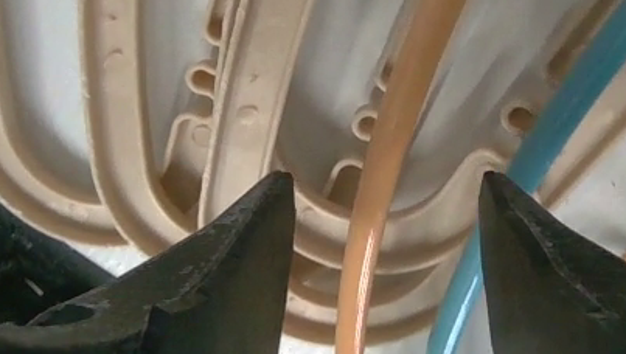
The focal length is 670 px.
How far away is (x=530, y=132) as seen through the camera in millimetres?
153

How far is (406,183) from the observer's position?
0.604ft

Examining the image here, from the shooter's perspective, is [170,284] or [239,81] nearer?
[170,284]

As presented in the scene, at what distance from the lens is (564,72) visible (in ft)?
0.52

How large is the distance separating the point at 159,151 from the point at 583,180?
117mm

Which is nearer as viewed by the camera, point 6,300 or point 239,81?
point 239,81

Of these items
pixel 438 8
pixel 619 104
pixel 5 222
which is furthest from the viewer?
pixel 5 222

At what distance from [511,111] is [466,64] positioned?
0.056 feet

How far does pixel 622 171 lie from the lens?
0.560 ft

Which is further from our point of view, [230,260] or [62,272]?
[62,272]

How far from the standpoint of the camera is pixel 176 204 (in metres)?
0.20

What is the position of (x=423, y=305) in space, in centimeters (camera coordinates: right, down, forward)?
(3.2, 3.6, 19.2)

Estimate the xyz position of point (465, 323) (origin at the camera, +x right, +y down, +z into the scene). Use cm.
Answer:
(4.1, 3.9, 18.1)

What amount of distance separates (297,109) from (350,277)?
45mm

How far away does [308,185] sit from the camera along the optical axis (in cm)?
18.3

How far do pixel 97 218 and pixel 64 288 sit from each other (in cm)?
4.7

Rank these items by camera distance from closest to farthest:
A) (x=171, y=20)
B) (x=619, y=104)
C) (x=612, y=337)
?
(x=612, y=337)
(x=619, y=104)
(x=171, y=20)

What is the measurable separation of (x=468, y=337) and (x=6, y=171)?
0.475 feet

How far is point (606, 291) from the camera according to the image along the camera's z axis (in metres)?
0.08

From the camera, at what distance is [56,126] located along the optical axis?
0.21m

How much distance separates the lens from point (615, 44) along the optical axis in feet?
0.44

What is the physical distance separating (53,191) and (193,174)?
44 mm

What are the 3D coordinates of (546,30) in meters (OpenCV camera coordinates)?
(0.059, -0.037, 0.163)
